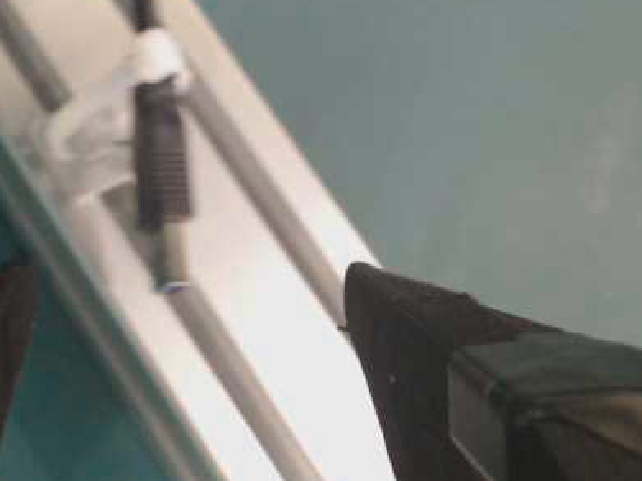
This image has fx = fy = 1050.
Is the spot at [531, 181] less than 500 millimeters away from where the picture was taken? yes
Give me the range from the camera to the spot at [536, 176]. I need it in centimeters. That's 29.5 centimeters.
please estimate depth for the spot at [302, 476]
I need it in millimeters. It's about 207 millimeters away.
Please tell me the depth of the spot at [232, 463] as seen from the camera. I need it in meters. 0.204 meters or so.
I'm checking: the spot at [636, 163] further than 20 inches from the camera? no
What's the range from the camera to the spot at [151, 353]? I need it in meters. Looks like 0.206 meters.
